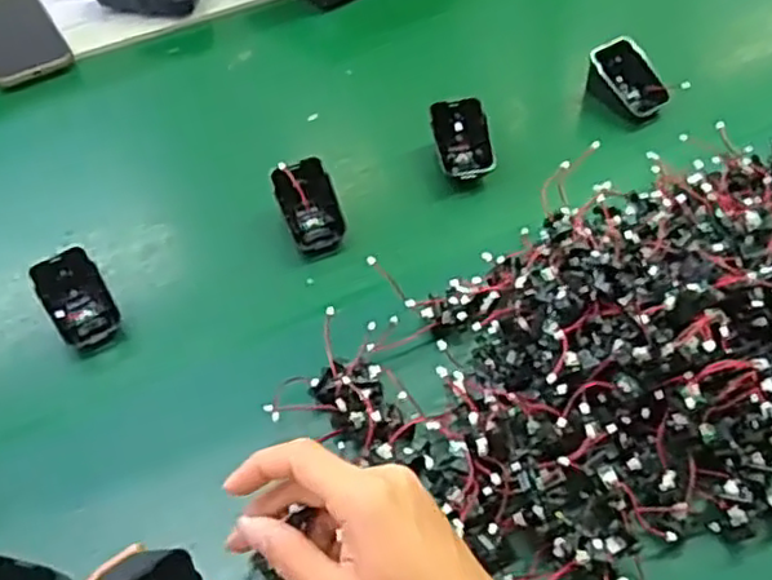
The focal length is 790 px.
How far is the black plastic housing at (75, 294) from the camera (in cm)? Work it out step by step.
Edge pixels: (53, 256), (100, 348)
True size ≈ 7.2 cm
Size in the image = √((100 - 53)² + (348 - 256)²) = 103 px
Distance from the camera = focal length × true size / size in the image = 790 × 7.2 / 103 = 55.2 cm
